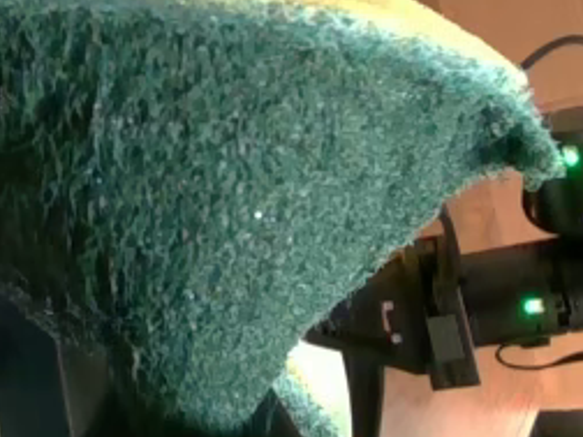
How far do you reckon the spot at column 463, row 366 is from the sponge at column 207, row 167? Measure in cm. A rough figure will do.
Roughly 40 centimeters in a straight line.
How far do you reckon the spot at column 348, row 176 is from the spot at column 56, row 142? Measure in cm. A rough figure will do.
Roughly 3 centimeters in a straight line.
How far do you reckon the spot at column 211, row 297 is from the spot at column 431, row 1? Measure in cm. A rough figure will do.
Roughly 100 centimeters in a straight line.
